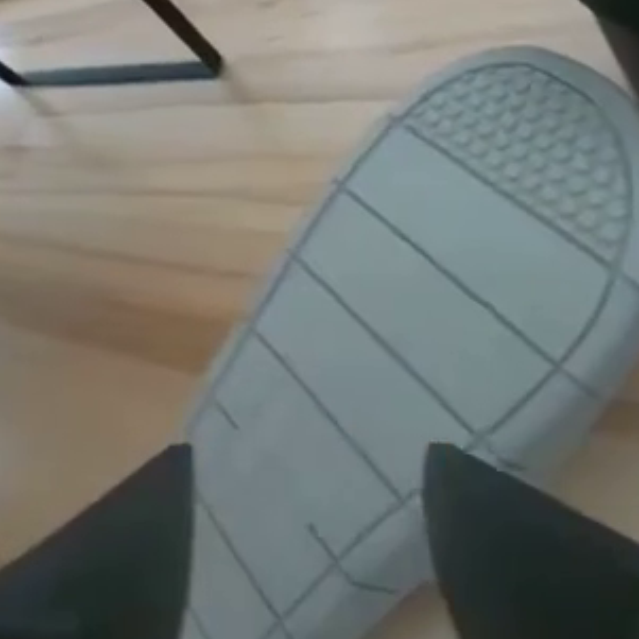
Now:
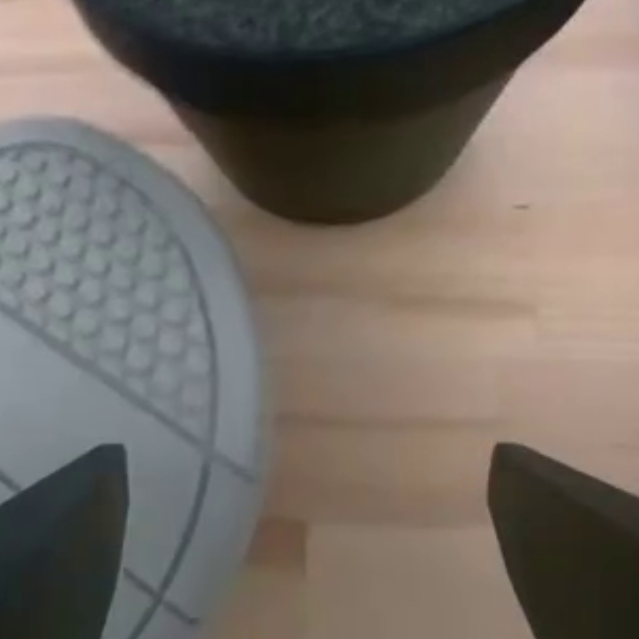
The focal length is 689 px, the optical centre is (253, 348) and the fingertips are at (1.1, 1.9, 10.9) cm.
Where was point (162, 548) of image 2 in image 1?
[567, 334]
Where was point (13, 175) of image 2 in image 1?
[488, 84]
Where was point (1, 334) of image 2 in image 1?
[468, 188]
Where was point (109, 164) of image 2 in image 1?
[560, 75]
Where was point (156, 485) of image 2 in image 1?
[569, 288]
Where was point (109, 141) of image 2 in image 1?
[561, 59]
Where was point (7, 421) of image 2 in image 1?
[464, 244]
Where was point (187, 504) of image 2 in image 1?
[593, 306]
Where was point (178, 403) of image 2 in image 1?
[596, 237]
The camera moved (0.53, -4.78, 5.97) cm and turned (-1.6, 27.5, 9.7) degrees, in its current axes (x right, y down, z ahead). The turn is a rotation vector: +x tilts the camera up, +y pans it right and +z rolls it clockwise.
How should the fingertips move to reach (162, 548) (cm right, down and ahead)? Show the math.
In image 1: (567, 334)
Lens distortion: small
With the camera's turn undone = (567, 334) rotated by (1.6, -27.5, -9.7) degrees = (211, 295)
Disparity in y = 295 - 548 = -253 px
Pixels from centre = 295 - 348 = -53 px
Depth = (focal length × move down - pixels from centre × move ahead) / disparity = (689 × (-4.78) - (-53) × 5.97) / (-253) = (-3293.42 - (-316.41)) / (-253) = -2977.01 / (-253) = 11.8 cm
Right of the camera = (x - centre x) × depth / focal length = (162 - 253) × 11.8 / 689 = -1.6 cm
Down from the camera = (y - centre y) × depth / focal length = (548 - 348) × 11.8 / 689 = 3.4 cm
From the fingertips = (right, down, depth) - fingertips = (-1.6, 3.4, 11.8) - (1.1, 1.9, 10.9) = (-2.7, 1.5, 0.9) cm
Between the fingers? maybe
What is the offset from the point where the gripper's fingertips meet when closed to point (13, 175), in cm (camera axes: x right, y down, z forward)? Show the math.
In image 1: (488, 84)
Lens distortion: small
With the camera's turn undone = (488, 84) rotated by (1.6, -27.5, -9.7) degrees = (102, 62)
Disparity in y = 62 - 175 = -113 px
Pixels from centre = 62 - 348 = -286 px
Depth = (focal length × move down - pixels from centre × move ahead) / disparity = (689 × (-4.78) - (-286) × 5.97) / (-113) = (-3293.42 - (-1707.42)) / (-113) = -1586 / (-113) = 14.0 cm
Right of the camera = (x - centre x) × depth / focal length = (13 - 253) × 14.0 / 689 = -4.9 cm
Down from the camera = (y - centre y) × depth / focal length = (175 - 348) × 14.0 / 689 = -3.5 cm
From the fingertips = (right, down, depth) - fingertips = (-4.9, -3.5, 14.0) - (1.1, 1.9, 10.9) = (-6.0, -5.4, 3.1) cm
Between the fingers? no
